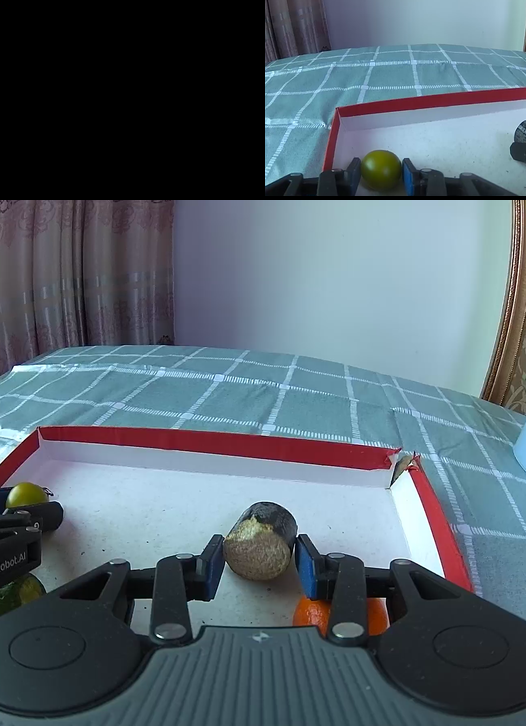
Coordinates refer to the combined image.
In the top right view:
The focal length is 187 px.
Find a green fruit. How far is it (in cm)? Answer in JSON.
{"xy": [381, 169], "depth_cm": 13.4}
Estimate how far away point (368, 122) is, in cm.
22.2
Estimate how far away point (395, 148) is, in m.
0.197
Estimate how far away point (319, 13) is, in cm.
105.9
